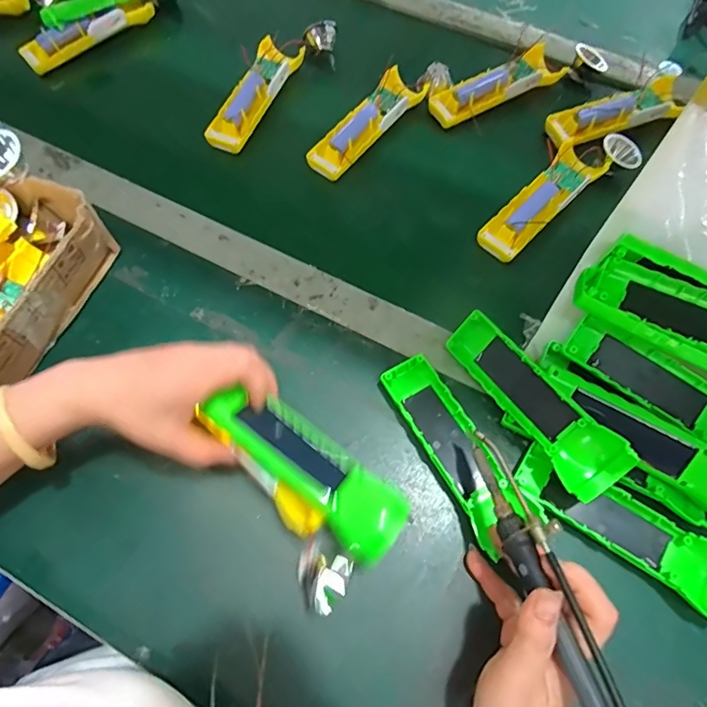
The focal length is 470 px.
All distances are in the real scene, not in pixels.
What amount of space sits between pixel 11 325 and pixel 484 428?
38.1 centimetres

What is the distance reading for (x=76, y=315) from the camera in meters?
0.432

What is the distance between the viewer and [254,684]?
329mm

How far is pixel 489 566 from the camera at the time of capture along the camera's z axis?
1.138 feet

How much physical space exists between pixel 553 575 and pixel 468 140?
1.463 ft

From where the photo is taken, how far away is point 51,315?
41.4 cm

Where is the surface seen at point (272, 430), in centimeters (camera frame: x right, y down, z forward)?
(-5.8, 5.5, 33.6)

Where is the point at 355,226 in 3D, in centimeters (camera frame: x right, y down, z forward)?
(0.3, -14.3, 53.2)

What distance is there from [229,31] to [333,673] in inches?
31.13

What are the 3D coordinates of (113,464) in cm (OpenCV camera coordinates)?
(-19.4, 8.9, 38.1)

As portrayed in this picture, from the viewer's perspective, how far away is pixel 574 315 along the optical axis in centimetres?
39.4

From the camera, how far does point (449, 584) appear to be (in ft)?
1.139

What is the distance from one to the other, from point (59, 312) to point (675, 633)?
1.810 feet

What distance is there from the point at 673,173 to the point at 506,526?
28.5cm

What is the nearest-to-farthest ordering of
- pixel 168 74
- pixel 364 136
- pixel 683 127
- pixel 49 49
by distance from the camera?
1. pixel 683 127
2. pixel 364 136
3. pixel 49 49
4. pixel 168 74

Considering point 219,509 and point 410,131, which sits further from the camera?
point 410,131

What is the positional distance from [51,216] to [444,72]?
444 millimetres

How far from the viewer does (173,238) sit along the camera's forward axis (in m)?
0.465

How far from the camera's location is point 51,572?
0.351m

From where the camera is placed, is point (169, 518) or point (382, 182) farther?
point (382, 182)

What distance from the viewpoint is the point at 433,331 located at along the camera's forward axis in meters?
0.425

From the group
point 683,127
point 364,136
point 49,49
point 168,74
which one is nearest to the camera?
point 683,127

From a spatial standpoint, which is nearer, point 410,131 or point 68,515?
point 68,515
